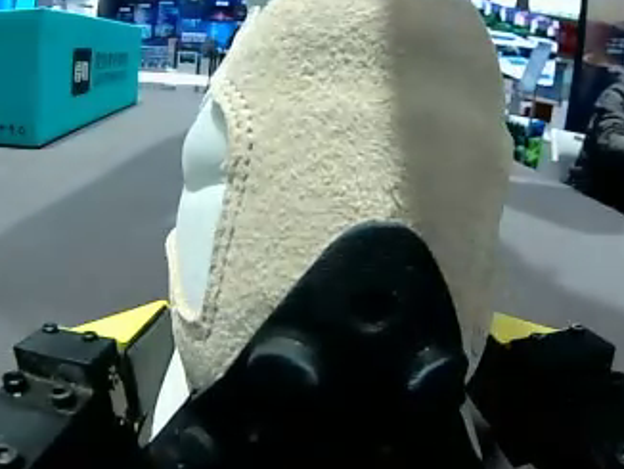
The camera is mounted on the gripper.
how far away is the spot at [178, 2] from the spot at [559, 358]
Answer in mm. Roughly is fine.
5651 mm

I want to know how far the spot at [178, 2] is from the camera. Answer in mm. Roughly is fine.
4489 mm

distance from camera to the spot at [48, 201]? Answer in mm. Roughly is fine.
235 mm

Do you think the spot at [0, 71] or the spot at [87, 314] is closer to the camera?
the spot at [87, 314]

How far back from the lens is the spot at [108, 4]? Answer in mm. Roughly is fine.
4414 mm

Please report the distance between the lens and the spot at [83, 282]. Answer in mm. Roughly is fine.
165 mm

